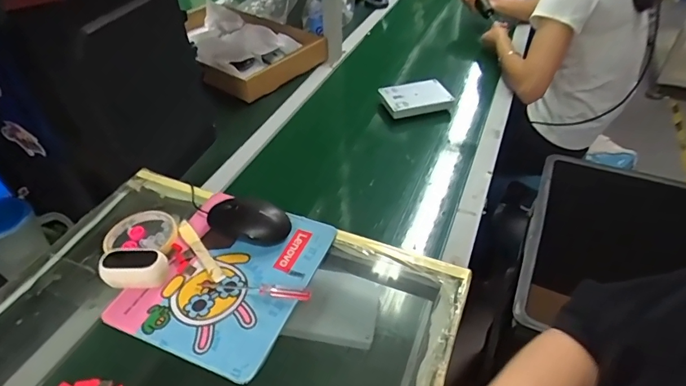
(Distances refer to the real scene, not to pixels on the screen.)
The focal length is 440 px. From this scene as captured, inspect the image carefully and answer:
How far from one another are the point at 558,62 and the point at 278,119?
0.752 m

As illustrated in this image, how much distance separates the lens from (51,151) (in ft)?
1.957

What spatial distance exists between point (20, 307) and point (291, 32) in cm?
88.5

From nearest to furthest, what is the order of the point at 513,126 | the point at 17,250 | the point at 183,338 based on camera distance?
the point at 183,338, the point at 17,250, the point at 513,126

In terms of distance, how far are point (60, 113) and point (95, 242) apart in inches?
6.92

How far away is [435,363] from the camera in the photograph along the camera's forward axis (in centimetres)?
43.6

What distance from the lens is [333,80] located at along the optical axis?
4.139 feet

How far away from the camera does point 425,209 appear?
76.8 centimetres

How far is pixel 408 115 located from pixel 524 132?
40.8 centimetres

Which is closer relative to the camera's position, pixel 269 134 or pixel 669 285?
pixel 669 285

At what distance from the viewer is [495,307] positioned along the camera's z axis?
1.480 meters

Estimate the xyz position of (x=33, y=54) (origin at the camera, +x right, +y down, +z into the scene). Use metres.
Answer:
(-0.370, -0.166, 0.526)

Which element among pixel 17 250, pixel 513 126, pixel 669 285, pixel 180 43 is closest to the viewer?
pixel 669 285

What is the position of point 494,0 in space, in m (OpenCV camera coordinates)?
(0.446, -0.567, 1.295)

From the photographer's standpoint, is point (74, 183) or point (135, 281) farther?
point (74, 183)

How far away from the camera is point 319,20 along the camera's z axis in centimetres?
110.0

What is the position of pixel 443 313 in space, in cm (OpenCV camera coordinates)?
(11.0, 13.3, 48.5)

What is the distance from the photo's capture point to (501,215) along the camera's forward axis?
1775mm

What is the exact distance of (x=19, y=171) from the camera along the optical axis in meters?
0.653

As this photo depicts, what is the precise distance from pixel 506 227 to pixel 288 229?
4.544 ft

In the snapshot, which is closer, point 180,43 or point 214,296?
point 214,296

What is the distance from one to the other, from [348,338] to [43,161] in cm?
48.3

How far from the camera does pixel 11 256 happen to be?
1.909 ft
